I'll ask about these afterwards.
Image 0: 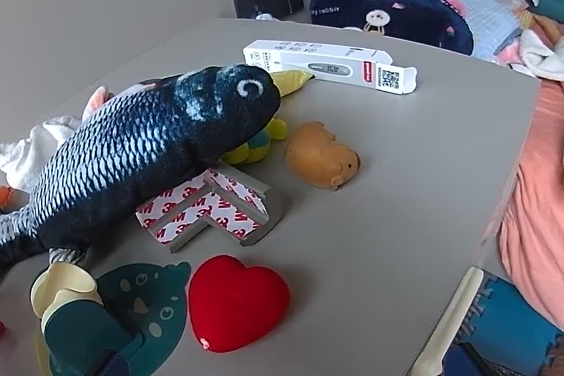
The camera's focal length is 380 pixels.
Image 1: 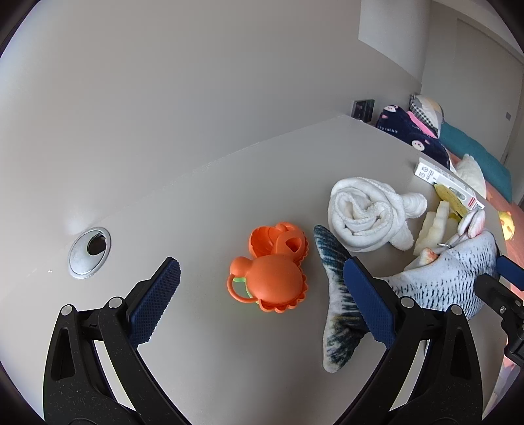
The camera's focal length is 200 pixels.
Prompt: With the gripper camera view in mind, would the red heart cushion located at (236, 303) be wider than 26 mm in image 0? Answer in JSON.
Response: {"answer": true}

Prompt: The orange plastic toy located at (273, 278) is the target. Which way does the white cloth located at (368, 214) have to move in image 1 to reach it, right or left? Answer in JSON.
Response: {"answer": "left"}

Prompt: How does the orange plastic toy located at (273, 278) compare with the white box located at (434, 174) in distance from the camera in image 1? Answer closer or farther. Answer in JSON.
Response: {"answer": "closer"}

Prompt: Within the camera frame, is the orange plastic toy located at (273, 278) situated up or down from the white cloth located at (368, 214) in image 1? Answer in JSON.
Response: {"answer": "down"}

